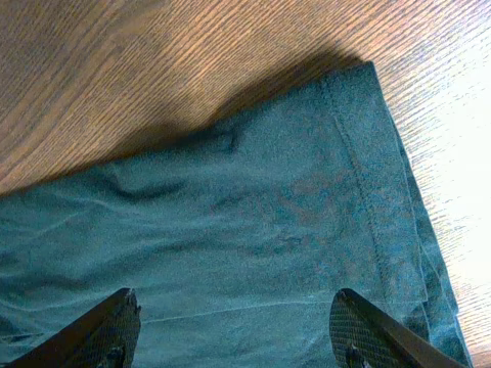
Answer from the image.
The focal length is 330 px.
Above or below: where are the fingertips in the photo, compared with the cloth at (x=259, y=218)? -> The fingertips appear below the cloth at (x=259, y=218) in the photo.
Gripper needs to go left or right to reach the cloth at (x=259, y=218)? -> Easy: right.
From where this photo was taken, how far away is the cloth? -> Close to 21.5 centimetres.
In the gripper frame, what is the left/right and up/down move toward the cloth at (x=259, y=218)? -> The gripper should go 1.5 centimetres to the right and 3.9 centimetres down.
